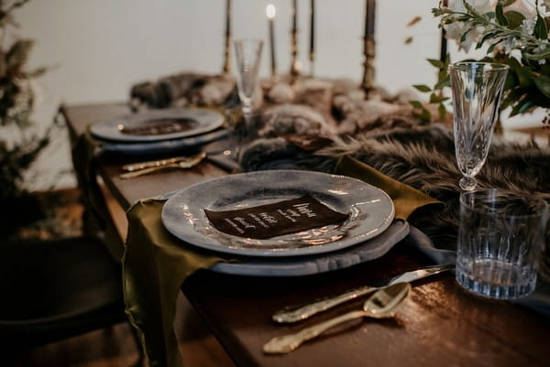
How far off is the large grey dinner plate near (273, 190) from whoever took this picture? Measure in millimeters.
Answer: ~1159 millimeters.
Which is nearest the camera out of the gold knife near (352, 294) and the menu card near (276, 219)?
Answer: The gold knife.
What's the end-to-end length of the large grey dinner plate near (273, 190)? Measure in millimeters.
Answer: ~282 millimeters.
How far would I have to move to get from the large grey dinner plate near (273, 190) to the gold spoon near (371, 308) in a straight line? Measure in millimeters.
Answer: ~307 millimeters.
Okay, and how long is the menu card near (276, 219)? Measure in millimeters.
Answer: ~162 millimeters.
